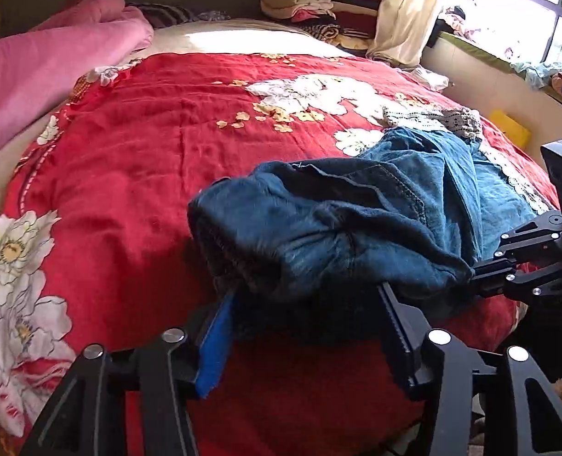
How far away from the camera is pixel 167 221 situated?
0.212m

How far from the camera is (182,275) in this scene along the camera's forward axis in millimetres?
181

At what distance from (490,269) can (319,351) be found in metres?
0.154

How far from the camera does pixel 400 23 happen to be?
1423mm

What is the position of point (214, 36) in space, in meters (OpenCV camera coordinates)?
(-0.286, -0.761, 0.927)

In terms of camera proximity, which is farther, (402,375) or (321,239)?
(321,239)

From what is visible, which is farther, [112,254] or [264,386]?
[112,254]

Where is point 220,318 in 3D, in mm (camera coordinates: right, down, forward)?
(-22, 32, 96)

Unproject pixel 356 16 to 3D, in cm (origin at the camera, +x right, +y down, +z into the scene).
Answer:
(49.2, -146.4, 150.7)

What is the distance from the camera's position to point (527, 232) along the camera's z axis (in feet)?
0.612

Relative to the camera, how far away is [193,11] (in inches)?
54.28

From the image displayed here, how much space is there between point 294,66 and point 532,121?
1.550 metres

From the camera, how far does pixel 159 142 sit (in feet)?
0.967

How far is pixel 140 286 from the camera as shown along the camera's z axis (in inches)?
6.64

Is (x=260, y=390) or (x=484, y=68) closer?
(x=260, y=390)

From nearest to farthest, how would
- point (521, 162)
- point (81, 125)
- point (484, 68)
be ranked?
point (81, 125) → point (521, 162) → point (484, 68)

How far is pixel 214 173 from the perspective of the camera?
26.8 cm

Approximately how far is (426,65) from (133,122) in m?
2.162

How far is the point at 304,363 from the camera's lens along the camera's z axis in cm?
15.7

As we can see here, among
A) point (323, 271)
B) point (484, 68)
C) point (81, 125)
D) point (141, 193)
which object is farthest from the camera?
point (484, 68)

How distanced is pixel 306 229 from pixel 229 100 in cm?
29.4

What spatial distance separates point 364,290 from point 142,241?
156 millimetres

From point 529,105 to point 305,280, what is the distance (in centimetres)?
188.3
